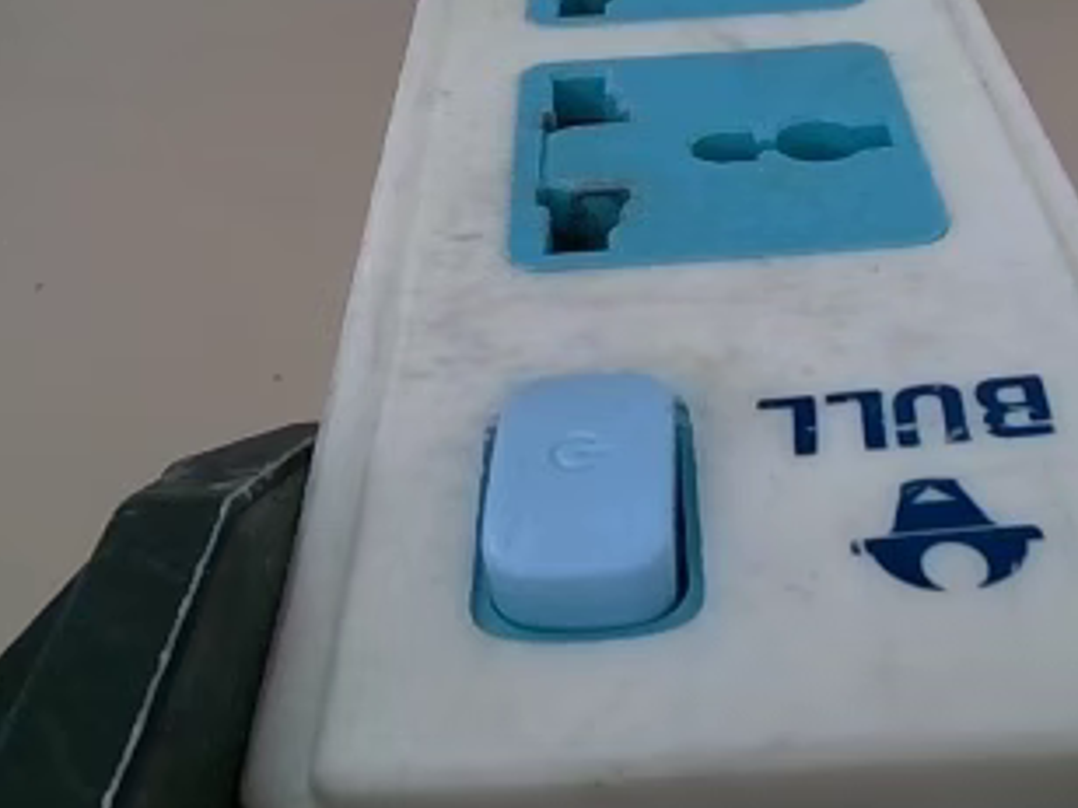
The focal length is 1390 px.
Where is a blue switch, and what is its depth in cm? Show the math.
Position in the image: (586, 512)
Opposite edges: (484, 505), (684, 505)
Size in pixels = 684 - 484 = 200 px
Actual size ~ 1.1 cm
Depth = focal length * actual size / size in pixels = 1390 * 1.1 / 200 = 7.6 cm
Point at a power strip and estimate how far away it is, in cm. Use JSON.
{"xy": [785, 638], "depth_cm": 7.1}
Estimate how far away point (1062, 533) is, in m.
0.075
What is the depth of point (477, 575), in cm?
7.5
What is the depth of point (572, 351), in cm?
8.9
